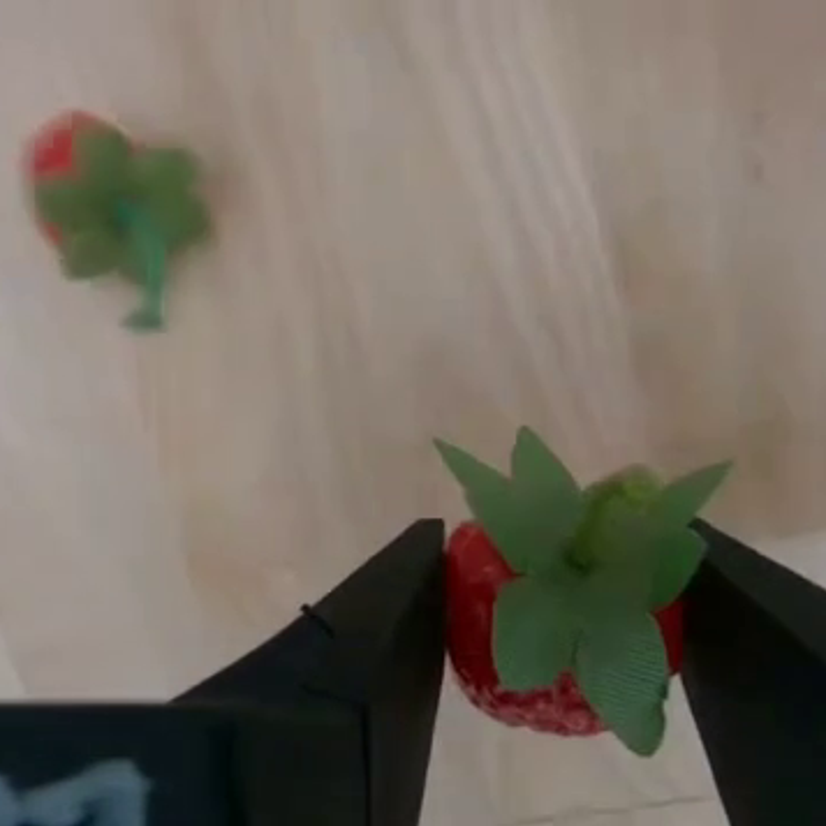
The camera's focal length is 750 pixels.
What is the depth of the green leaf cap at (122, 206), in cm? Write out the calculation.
True span: about 2.5 cm
Endpoints: (88, 276), (152, 148)
Span in the image = sqrt((152 - 88)^2 + (276 - 148)^2) = 143 px
Distance from the camera = focal length * true span / span in the image = 750 * 2.5 / 143 = 13.1 cm
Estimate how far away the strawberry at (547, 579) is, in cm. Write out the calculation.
True span: about 2.9 cm
Endpoints: (446, 557), (681, 609)
Span in the image = sqrt((681 - 446)^2 + (609 - 557)^2) = 241 px
Distance from the camera = focal length * true span / span in the image = 750 * 2.9 / 241 = 9.0 cm
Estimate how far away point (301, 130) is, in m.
0.133
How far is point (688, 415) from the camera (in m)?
0.131
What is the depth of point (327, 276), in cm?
13.7
